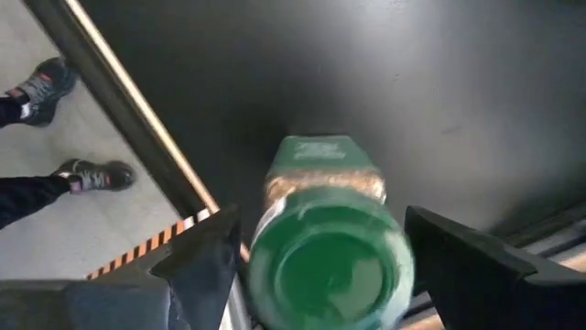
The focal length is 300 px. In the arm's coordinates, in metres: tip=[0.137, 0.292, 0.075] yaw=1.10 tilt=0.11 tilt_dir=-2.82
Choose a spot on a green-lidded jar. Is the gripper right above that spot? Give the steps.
Green-lidded jar: pixel (330, 266)
Going straight down, the gripper lands at: (325, 217)
Error right in the image: about 0.001 m
Error up in the image: about 0.000 m
Image right, in the arm's axes = (cos(yaw), sin(yaw)) = (cos(1.10), sin(1.10)) = (0.454, 0.891)
Image up, in the arm's axes = (-sin(yaw), cos(yaw)) = (-0.891, 0.454)
Move = error right * image right + error up * image up = 0.001 * (0.454, 0.891) + 0.000 * (-0.891, 0.454) = (0.000, 0.001) m
New position = tip + move = (0.137, 0.292) + (0.000, 0.001) = (0.137, 0.293) m
Distance to move = sqrt(0.000^2 + 0.001^2) = 0.001 m
Lined up (within 0.02 m)? 0.001 < 0.02, so yes
